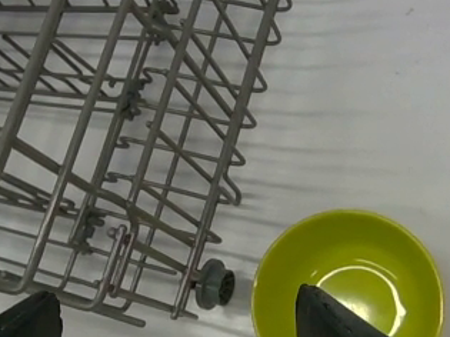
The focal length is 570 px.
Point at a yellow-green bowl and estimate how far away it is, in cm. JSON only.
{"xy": [355, 253], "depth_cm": 36.9}
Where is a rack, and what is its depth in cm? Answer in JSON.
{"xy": [56, 139], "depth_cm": 50.7}
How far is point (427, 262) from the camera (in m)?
0.320
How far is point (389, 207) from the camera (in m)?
0.383
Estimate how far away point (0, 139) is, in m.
0.209
